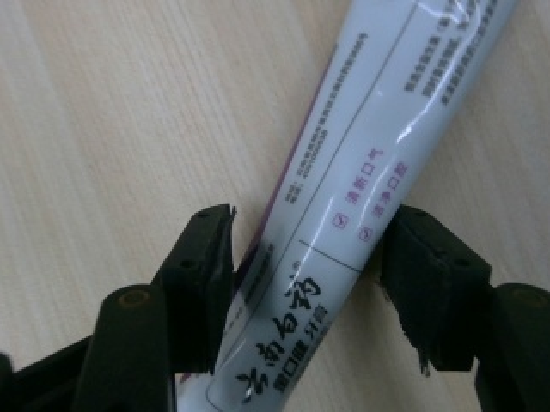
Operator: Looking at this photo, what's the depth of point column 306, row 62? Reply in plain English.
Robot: About 0.110 meters.
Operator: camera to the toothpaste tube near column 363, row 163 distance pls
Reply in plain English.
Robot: Roughly 0.089 meters from the viewpoint.
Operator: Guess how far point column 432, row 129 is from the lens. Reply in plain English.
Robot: Roughly 0.086 meters from the viewpoint.
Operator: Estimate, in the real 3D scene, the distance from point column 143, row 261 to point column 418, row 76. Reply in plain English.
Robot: The distance is about 0.095 meters.
